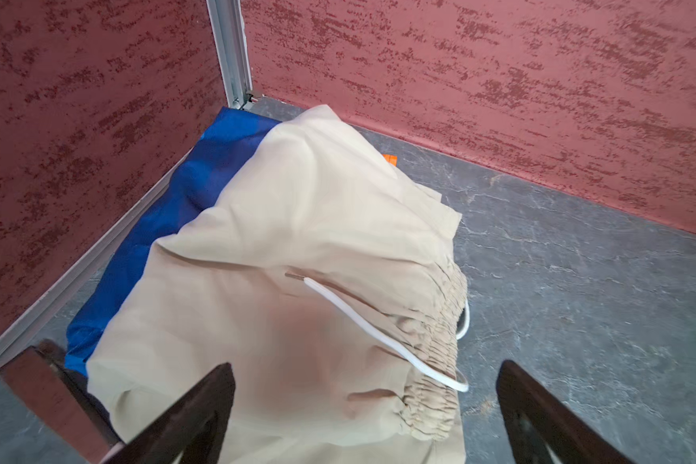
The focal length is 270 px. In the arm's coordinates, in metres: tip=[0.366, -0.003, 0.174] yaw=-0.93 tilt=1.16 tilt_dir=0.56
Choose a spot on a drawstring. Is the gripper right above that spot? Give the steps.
Drawstring: pixel (458, 385)
Going straight down, the gripper lands at: (332, 415)
Offset right in the image ≈ 0.096 m
Offset up in the image ≈ 0.018 m
Image right, in the arm's axes = (cos(yaw), sin(yaw)) = (cos(-0.93), sin(-0.93)) = (0.598, -0.802)
Image up, in the arm's axes = (-sin(yaw), cos(yaw)) = (0.802, 0.598)
Move = offset right · image right + offset up · image up = 0.096 · (0.598, -0.802) + 0.018 · (0.802, 0.598) = (0.072, -0.066) m
Goal = tip + move = (0.366, -0.003) + (0.072, -0.066) = (0.438, -0.069) m
Distance to move = √(0.072² + (-0.066)²) = 0.098 m
Lined up (within 0.02 m)? 0.098 ≥ 0.02, so no
